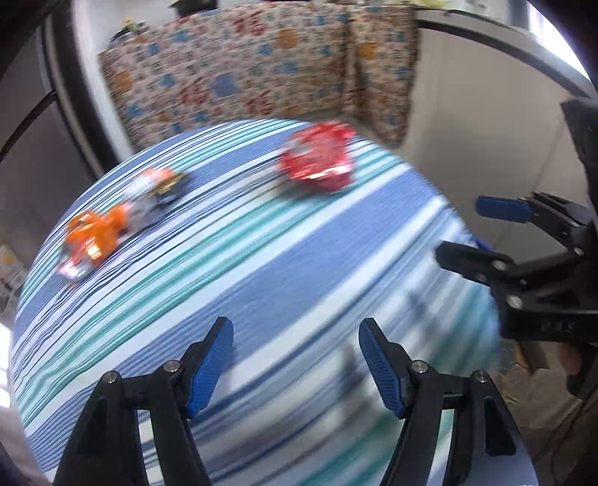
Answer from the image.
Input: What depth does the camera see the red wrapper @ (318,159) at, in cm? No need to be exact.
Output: 20 centimeters
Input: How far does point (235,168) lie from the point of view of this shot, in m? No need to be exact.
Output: 0.27 meters
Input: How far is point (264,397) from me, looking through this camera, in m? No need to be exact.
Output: 0.12 meters
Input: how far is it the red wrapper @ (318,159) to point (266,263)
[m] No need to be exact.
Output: 0.11 meters
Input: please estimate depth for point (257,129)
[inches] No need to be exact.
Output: 13 inches
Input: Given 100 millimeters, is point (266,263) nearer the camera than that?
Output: no
